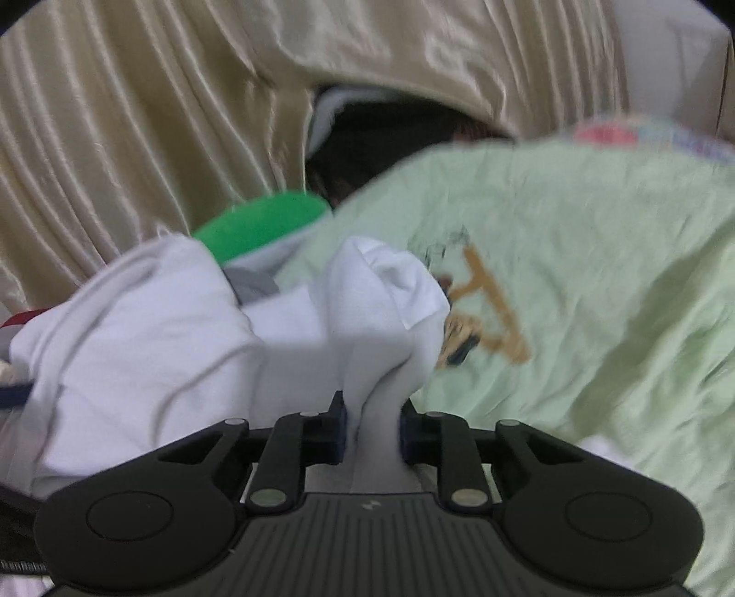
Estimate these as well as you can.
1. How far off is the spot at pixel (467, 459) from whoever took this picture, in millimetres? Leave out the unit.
70
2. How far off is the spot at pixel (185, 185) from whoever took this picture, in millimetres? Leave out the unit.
588
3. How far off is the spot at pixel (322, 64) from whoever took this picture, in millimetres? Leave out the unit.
497
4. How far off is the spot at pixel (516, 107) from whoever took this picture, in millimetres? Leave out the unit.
567
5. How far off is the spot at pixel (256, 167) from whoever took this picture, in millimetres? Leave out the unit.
607
